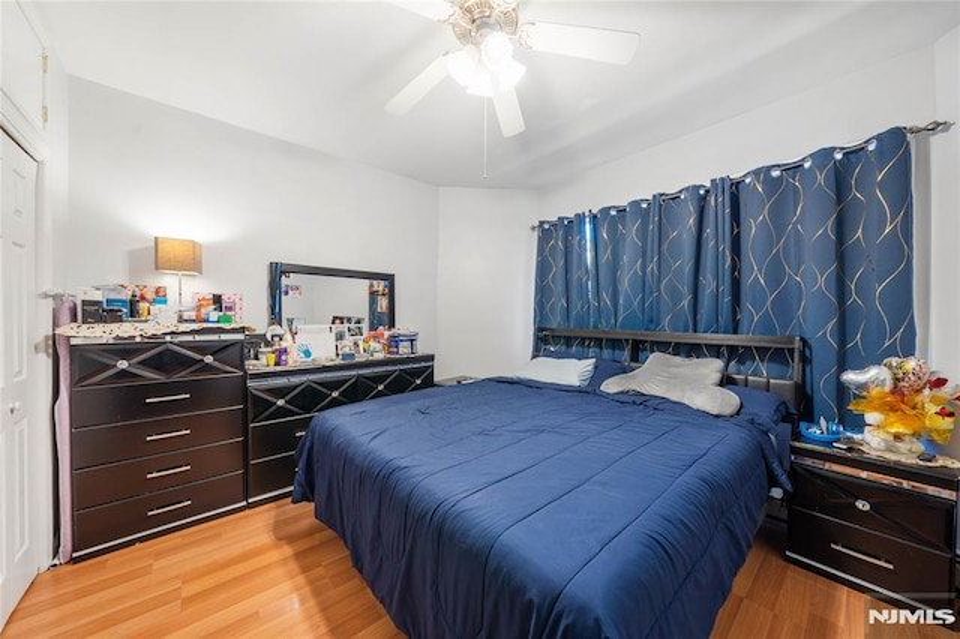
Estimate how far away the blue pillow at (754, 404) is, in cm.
206.4
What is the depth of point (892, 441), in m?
1.696
